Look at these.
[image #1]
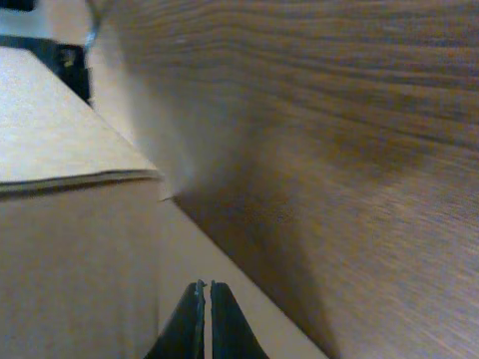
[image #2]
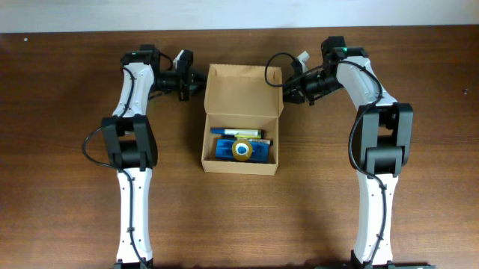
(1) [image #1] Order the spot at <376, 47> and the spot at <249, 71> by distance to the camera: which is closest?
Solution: spot at <376, 47>
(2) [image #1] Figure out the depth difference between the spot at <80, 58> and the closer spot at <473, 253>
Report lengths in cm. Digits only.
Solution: 17.7
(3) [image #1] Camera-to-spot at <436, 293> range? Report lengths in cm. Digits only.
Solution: 10.8
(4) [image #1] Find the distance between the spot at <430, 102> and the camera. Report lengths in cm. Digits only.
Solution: 9.2
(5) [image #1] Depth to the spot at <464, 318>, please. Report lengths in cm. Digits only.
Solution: 10.3
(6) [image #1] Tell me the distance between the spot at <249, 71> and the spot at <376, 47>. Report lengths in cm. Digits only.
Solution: 6.3
